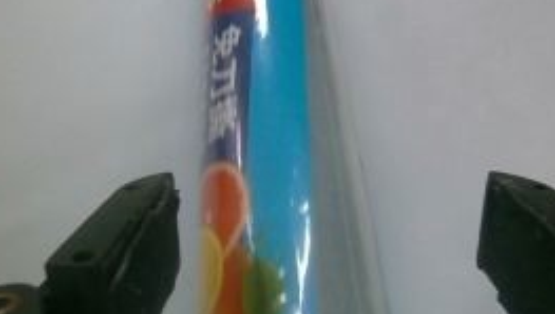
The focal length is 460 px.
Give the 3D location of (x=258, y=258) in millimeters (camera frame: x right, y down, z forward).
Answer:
(-5, 27, 119)

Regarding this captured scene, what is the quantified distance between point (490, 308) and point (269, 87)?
0.129 m

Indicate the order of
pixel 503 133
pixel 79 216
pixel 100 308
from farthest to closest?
pixel 503 133, pixel 79 216, pixel 100 308

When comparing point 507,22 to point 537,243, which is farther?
point 507,22

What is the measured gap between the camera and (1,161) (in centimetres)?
19.7

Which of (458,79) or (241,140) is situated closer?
(241,140)

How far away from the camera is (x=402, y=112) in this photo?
23.5 centimetres

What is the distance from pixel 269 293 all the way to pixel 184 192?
0.307 ft

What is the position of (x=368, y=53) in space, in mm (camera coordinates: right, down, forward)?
(51, -57, 256)

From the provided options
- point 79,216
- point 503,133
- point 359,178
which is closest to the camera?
point 79,216

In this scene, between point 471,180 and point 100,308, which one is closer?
point 100,308

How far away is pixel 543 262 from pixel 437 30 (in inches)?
9.14

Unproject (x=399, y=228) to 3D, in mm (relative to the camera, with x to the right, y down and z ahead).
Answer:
(54, 32, 199)

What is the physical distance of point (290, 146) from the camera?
136mm

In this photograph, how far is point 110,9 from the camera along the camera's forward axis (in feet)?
0.830

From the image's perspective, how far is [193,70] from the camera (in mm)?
236

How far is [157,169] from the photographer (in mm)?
203

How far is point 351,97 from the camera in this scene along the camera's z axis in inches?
9.33

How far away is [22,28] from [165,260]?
0.208 metres

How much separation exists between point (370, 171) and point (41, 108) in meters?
0.155

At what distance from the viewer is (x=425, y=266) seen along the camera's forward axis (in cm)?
19.1

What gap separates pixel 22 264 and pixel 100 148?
0.058 metres

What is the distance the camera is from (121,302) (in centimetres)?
6.8
